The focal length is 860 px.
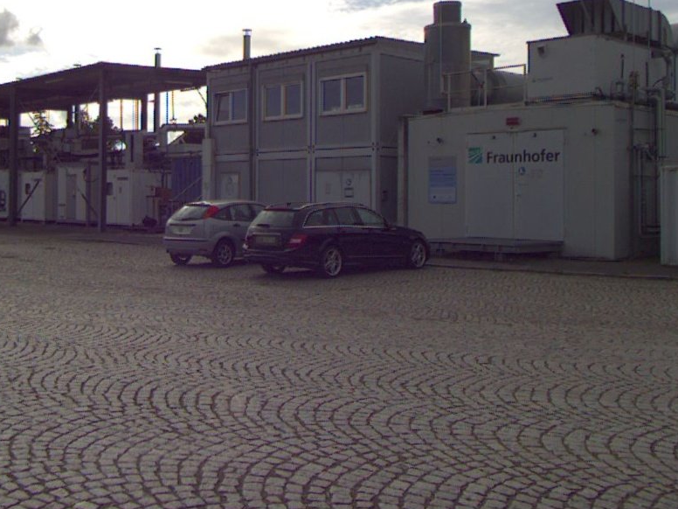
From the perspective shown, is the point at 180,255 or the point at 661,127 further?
the point at 661,127

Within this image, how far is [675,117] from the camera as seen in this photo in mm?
23631

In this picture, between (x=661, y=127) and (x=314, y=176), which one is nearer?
(x=661, y=127)

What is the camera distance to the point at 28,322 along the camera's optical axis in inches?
347

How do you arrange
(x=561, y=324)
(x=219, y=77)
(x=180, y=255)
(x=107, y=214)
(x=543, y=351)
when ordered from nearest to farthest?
(x=543, y=351), (x=561, y=324), (x=180, y=255), (x=219, y=77), (x=107, y=214)

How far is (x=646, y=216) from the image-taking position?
882 inches

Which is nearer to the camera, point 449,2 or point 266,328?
point 266,328

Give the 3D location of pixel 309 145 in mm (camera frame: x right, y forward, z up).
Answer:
(-921, 26393, 3185)

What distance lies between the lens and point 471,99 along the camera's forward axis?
23041 mm

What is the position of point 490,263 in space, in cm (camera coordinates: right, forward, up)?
(313, 1946, -15)

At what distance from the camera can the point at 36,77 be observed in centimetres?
4121

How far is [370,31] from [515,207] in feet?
20.9

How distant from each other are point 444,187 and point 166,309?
45.9 ft

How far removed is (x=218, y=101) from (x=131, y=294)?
59.2 ft

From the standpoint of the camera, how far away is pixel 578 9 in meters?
23.0

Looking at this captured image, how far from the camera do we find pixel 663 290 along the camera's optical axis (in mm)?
15399

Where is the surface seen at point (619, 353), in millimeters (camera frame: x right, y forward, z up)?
(2470, 8569, -837)

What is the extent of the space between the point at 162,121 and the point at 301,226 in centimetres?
2257

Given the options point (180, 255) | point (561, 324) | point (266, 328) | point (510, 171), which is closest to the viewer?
point (266, 328)

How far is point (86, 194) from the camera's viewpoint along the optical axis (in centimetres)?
3937

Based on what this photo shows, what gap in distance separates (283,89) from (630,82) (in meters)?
11.5

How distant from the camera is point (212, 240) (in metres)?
19.5

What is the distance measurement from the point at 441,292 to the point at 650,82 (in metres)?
10.6
